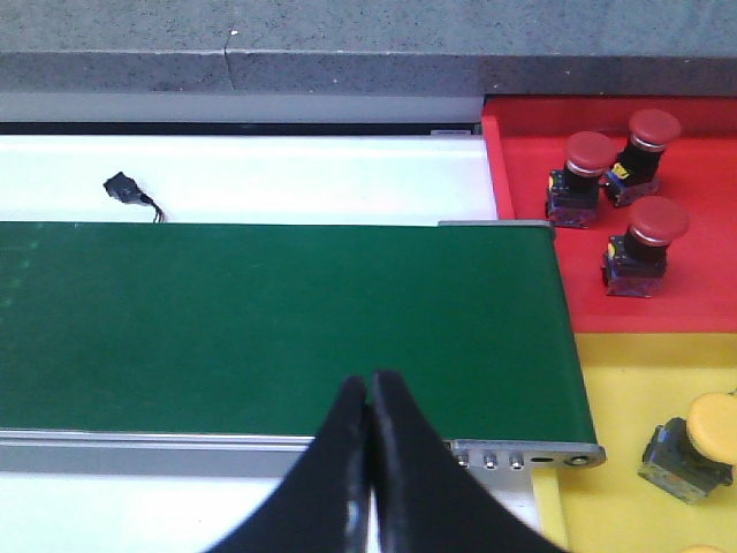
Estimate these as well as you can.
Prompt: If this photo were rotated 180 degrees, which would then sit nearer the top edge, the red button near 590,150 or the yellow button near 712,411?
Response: the yellow button

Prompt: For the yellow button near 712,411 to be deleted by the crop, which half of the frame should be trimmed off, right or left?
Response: right

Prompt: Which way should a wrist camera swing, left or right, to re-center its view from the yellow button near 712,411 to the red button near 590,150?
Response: left

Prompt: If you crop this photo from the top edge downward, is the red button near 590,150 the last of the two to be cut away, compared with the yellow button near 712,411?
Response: no

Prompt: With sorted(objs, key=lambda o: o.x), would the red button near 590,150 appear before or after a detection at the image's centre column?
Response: after

